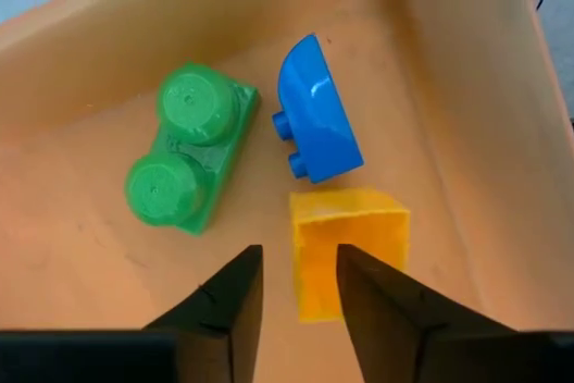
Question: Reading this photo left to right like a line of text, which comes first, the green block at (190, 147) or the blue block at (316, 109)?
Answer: The green block

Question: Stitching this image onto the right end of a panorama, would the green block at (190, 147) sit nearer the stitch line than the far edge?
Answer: Yes

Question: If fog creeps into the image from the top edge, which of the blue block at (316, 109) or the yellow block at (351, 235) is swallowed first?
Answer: The blue block

